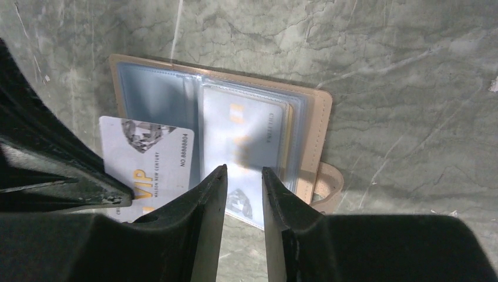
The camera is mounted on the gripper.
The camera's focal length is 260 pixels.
1. Relative to my fingertips, how far to the side is the card holder at 163,89 (centimetres)? Reply in plain English.
My estimate is 5.4cm to the left.
2. What forward distance along the approach axis separates the fingertips from the card holder at 163,89 (centimetres)? Reply in plain English.
About 5.1cm.
